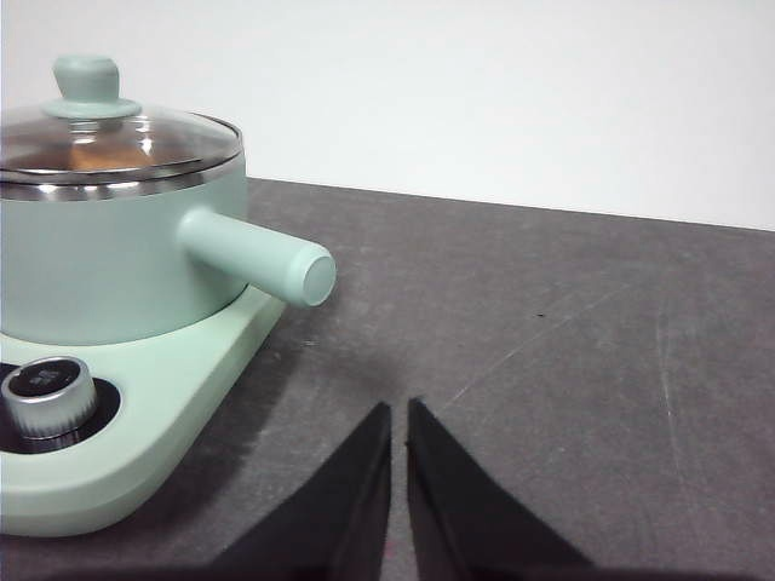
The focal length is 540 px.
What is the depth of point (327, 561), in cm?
6.7
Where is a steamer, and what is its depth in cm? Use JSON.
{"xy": [97, 272], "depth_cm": 27.2}
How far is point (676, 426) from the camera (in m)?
0.346
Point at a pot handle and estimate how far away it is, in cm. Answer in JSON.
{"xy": [257, 257], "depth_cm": 25.9}
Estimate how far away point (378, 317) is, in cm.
44.2
